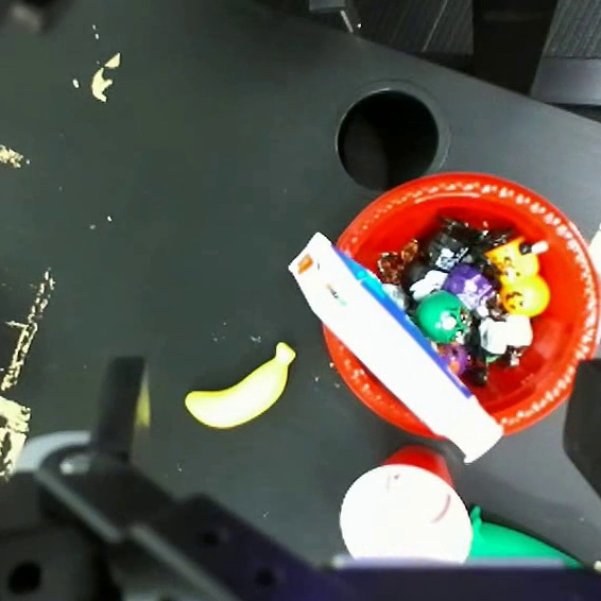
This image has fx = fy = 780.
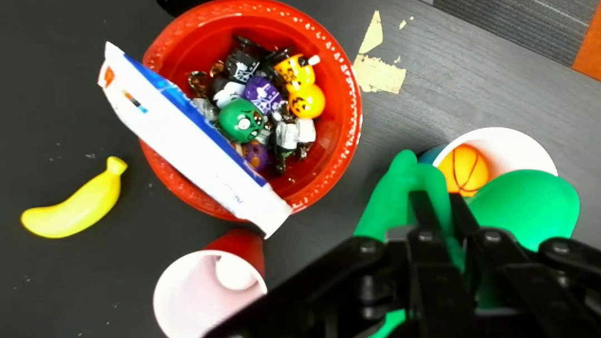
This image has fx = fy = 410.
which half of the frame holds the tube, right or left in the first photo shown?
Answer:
right
